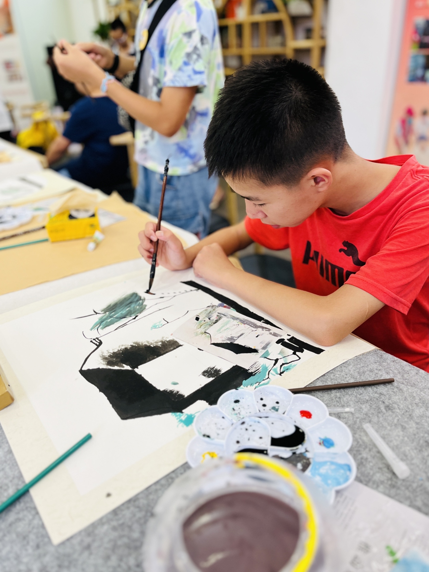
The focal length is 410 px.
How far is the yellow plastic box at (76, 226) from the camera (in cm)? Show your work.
Edge pixels: (46, 227), (98, 220)
True size across the view ≈ 14.2 cm
Apparent size = √((98 − 46)² + (227 − 220)²) = 52 px
Distance from the camera = focal length × true size / apparent size = 410 × 14.2 / 52 = 112.0 cm
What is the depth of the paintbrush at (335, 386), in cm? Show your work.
Edge pixels: (290, 391), (394, 380)
True size across the view ≈ 14.0 cm
Apparent size = √((394 − 290)² + (391 − 380)²) = 105 px
Distance from the camera = focal length × true size / apparent size = 410 × 14.0 / 105 = 54.7 cm
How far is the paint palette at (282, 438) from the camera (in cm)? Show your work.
Edge pixels: (193, 420), (355, 463)
True size across the view ≈ 19.8 cm
Apparent size = √((355 − 193)² + (463 − 420)²) = 168 px
Distance from the camera = focal length × true size / apparent size = 410 × 19.8 / 168 = 48.3 cm
